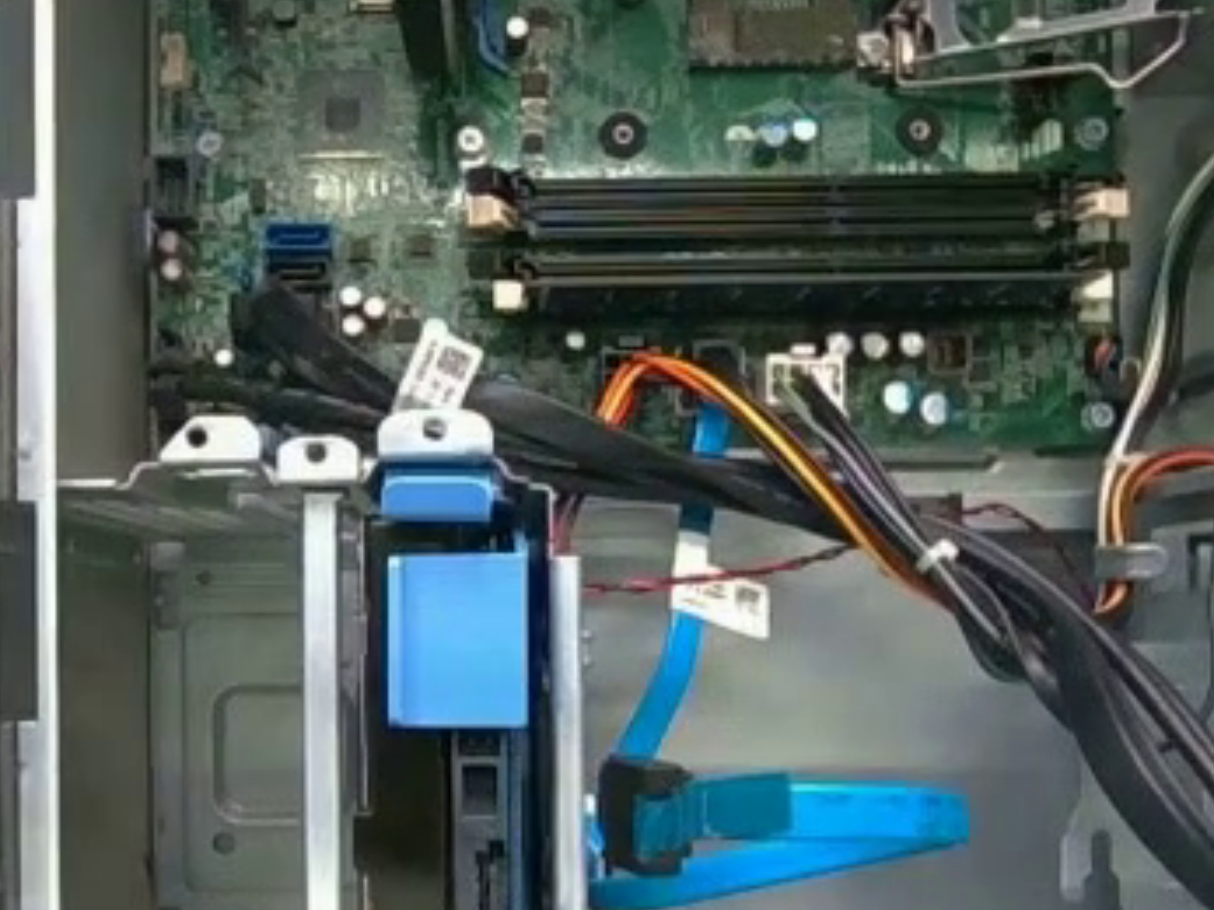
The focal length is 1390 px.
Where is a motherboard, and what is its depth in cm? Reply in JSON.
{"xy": [530, 64], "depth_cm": 35.5}
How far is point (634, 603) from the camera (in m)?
0.367
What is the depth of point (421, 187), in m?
0.354
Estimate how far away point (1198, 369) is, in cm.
35.8
